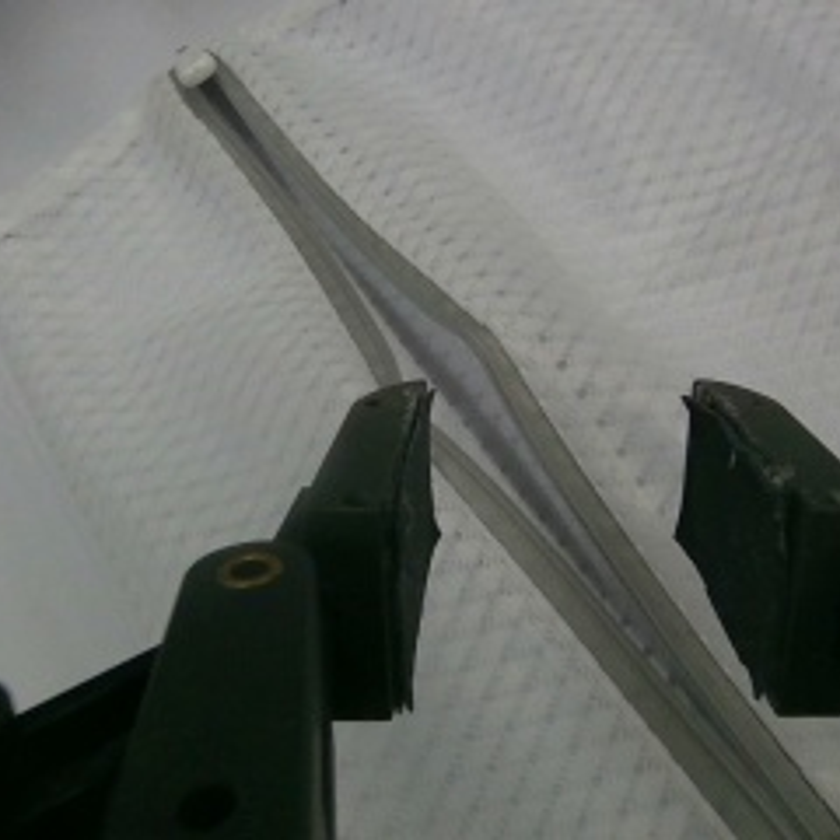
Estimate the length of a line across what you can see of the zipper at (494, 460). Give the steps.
Real span ~ 2.4 cm
Edges: (456, 488), (547, 423)
Span in the image = sqrt((547 - 456)**2 + (488 - 423)**2) = 112 px
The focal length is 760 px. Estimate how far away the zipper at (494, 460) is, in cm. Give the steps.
Distance = focal length * real span / span in the image = 760 * 2.4 / 112 = 16.3 cm
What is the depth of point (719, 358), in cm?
16.1
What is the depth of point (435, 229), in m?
0.18
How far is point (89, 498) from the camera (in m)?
0.17
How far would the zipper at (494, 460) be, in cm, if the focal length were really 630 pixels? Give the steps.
Distance = focal length * real span / span in the image = 630 * 2.4 / 112 = 13.5 cm
